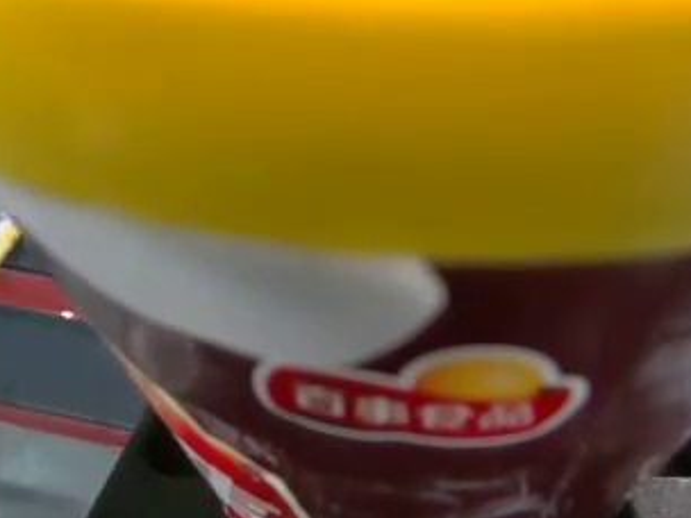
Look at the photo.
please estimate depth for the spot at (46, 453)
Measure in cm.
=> 111.4 centimetres
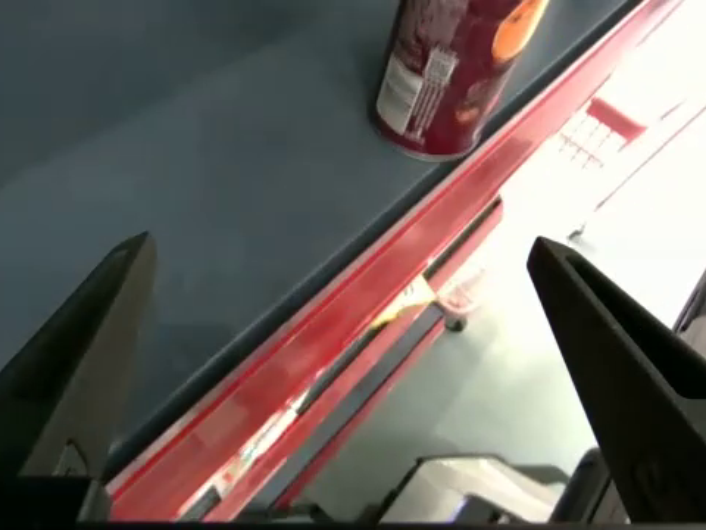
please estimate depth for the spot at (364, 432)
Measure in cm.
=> 109.3 centimetres
